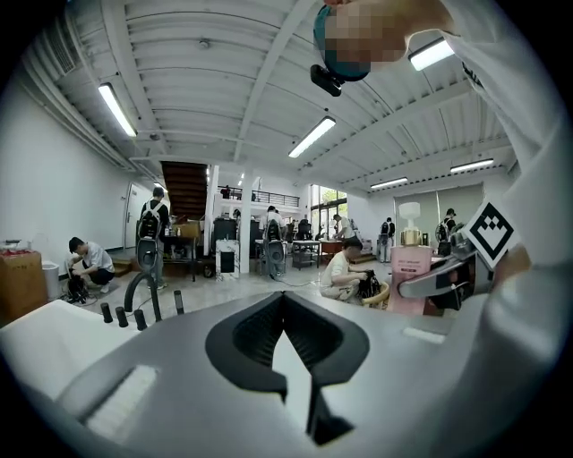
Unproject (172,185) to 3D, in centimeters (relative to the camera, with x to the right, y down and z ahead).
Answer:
(-330.8, -120.4, 318.5)

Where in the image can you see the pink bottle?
[411, 269]

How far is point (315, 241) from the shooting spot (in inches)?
151.37

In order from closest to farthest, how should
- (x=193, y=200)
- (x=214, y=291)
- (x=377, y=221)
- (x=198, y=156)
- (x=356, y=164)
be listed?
(x=214, y=291), (x=198, y=156), (x=356, y=164), (x=193, y=200), (x=377, y=221)

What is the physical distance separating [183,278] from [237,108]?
3303 millimetres

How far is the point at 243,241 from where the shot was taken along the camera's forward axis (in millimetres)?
3150

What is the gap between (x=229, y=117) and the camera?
1810mm

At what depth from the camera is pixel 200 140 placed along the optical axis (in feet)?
7.594

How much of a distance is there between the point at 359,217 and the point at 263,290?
16.892 feet

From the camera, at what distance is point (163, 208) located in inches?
66.80

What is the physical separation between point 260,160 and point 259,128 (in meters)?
1.209

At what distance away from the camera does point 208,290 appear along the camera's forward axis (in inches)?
78.97

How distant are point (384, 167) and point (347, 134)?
196.6 cm

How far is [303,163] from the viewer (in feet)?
11.369

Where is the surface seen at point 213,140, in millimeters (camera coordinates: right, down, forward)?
(-1524, -1823, 2383)

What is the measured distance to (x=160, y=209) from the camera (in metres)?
1.651

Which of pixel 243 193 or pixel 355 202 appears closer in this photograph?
pixel 243 193
